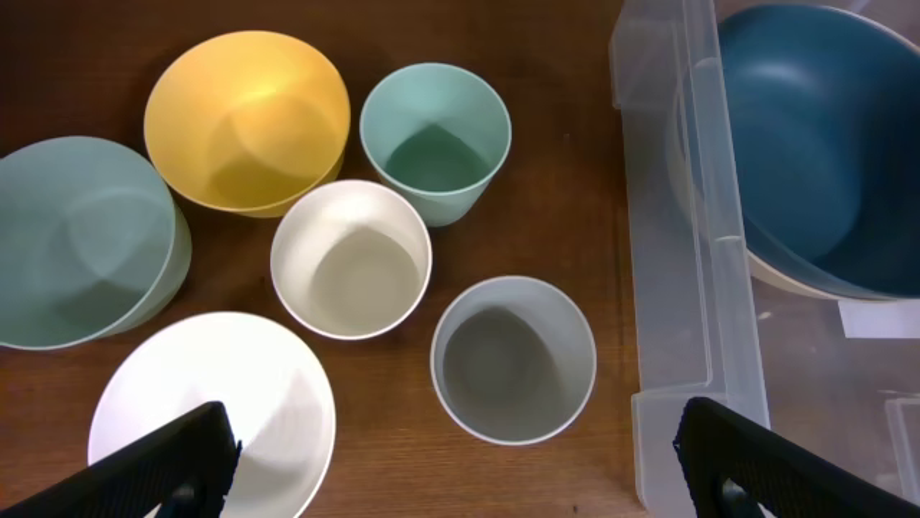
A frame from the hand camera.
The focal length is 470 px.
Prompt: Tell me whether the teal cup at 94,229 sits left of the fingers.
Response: yes

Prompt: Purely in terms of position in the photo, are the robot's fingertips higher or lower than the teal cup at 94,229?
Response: In the photo, the robot's fingertips appear lower than the teal cup at 94,229.

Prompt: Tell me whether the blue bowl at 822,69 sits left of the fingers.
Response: no

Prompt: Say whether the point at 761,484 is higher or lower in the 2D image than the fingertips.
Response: The point at 761,484 is lower in the 2D image.

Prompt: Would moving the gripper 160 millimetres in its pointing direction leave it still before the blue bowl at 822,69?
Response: yes

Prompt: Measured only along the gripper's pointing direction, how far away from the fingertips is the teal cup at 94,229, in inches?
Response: 8 inches ahead.

